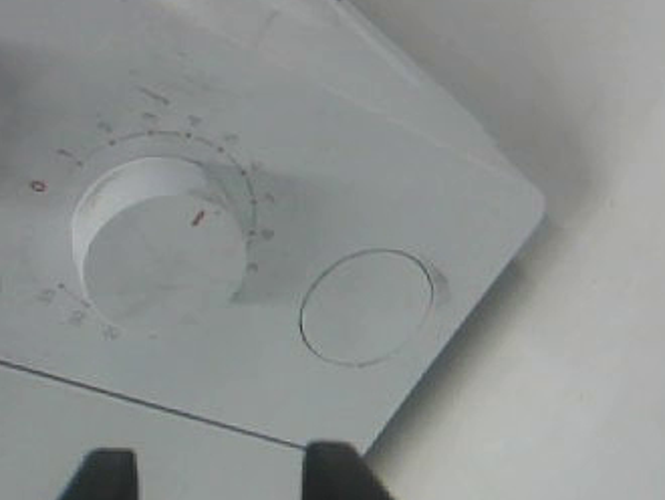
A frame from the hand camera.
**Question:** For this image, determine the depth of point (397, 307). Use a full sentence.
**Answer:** Point (397, 307) appears at a camera distance of 25.9 centimetres.

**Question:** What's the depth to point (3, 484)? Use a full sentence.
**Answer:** The z-distance from the camera to point (3, 484) is 25.0 centimetres.

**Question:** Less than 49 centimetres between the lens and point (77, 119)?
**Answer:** Yes.

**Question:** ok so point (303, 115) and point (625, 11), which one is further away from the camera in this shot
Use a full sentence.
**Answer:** Given point (303, 115) and point (625, 11), the farther one from the lens is point (625, 11).

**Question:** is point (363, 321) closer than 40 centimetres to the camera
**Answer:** Yes.

